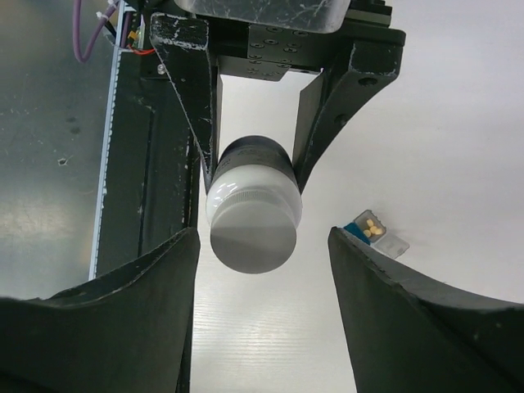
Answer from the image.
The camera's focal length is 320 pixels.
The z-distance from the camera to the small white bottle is 13.8 cm.
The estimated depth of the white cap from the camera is 14.2 cm.
